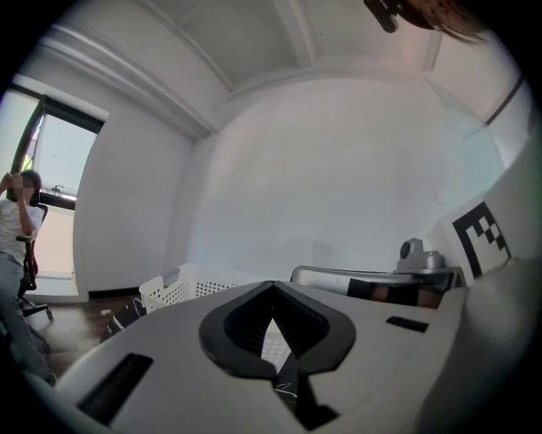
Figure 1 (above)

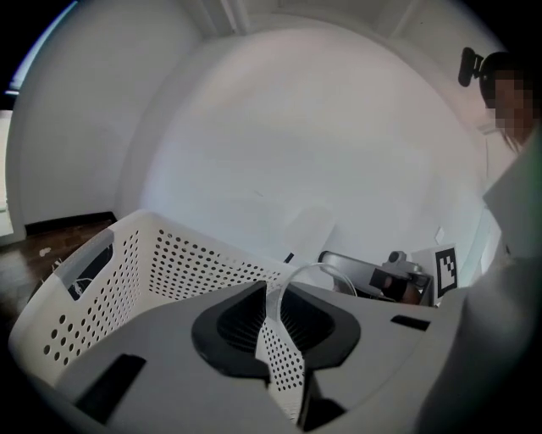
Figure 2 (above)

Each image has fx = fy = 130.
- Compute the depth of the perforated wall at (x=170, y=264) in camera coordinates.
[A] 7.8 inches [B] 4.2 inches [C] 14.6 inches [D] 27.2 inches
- A
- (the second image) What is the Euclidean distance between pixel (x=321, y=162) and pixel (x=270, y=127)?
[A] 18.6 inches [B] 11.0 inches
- B
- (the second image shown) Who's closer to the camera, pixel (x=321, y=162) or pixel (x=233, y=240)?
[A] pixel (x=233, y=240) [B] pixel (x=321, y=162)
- B
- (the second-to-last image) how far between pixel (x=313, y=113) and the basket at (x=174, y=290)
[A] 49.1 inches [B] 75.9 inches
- A
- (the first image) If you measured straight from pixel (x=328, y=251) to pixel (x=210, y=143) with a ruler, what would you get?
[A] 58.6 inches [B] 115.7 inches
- A
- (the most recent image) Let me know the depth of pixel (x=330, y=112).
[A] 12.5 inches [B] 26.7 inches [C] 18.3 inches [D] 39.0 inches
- C
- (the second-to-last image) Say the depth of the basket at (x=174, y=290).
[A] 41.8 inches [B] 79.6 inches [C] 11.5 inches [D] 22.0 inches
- C
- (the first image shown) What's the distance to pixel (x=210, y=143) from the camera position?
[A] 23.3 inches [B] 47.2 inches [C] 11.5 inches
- B
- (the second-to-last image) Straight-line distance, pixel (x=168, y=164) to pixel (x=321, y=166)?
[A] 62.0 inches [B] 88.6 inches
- A
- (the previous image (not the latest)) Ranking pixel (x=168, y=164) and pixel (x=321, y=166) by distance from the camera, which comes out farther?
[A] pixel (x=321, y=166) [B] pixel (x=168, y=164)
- B
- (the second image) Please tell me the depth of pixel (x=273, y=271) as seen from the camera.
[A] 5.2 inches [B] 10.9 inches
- B
